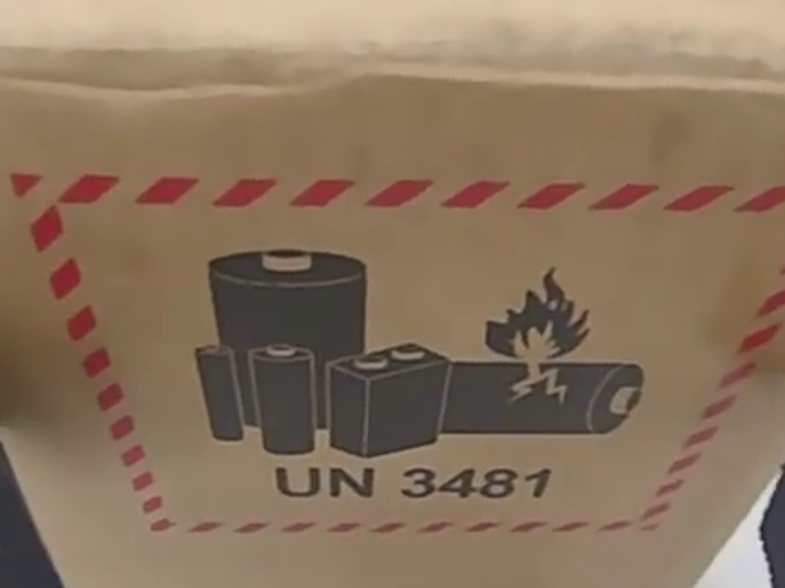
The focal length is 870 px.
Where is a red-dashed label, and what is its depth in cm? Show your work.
Pixel: (283, 381)
Edges: (75, 353), (763, 362)
Size in pixels = √((763 − 75)² + (362 − 353)²) = 688 px
Real size ≈ 9.5 cm
Distance from the camera = focal length × real size ÷ size in pixels = 870 × 9.5 ÷ 688 = 12.0 cm
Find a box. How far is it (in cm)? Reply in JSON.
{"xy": [396, 106], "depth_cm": 8.9}
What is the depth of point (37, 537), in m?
0.11
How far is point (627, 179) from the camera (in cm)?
9.7
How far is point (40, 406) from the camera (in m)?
0.13
